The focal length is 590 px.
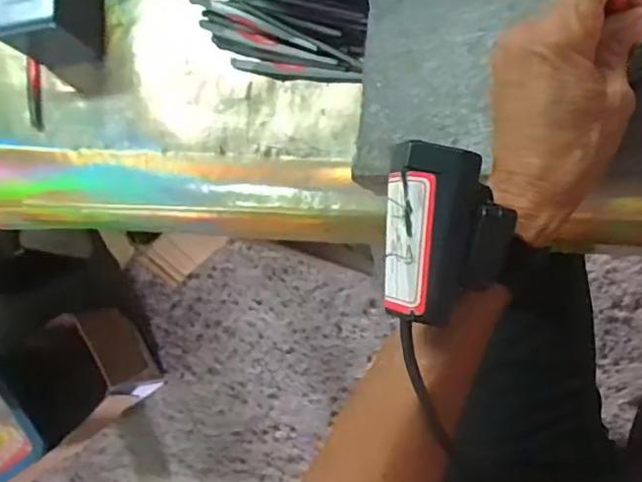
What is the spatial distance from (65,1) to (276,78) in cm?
15.0

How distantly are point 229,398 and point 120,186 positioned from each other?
0.600 meters

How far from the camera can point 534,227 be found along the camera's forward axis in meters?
0.241

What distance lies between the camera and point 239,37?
441mm

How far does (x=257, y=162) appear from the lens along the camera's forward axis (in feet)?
1.425

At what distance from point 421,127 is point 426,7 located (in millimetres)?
72

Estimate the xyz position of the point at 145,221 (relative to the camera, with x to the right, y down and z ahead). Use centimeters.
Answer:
(-13.0, -1.4, 49.7)

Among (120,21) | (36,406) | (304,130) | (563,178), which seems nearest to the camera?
(563,178)

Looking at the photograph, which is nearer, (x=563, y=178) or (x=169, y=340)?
(x=563, y=178)

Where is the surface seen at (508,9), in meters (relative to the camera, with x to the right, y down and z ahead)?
(0.110, -0.134, 0.337)

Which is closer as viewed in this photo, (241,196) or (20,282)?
(241,196)

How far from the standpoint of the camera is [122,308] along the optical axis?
1.122 metres

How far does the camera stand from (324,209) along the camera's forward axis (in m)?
0.433

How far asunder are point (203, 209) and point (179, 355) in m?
0.636

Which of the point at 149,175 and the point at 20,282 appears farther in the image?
the point at 20,282

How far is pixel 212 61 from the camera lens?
17.95 inches

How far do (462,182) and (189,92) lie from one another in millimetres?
287

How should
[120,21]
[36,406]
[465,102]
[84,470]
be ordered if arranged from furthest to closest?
1. [84,470]
2. [36,406]
3. [120,21]
4. [465,102]

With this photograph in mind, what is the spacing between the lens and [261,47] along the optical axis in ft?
1.427

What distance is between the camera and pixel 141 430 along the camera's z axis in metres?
1.033

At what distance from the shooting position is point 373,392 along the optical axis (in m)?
0.265

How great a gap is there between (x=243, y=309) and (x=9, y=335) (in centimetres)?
33.4

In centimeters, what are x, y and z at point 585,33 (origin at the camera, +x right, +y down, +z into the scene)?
(10.5, -8.2, 22.4)
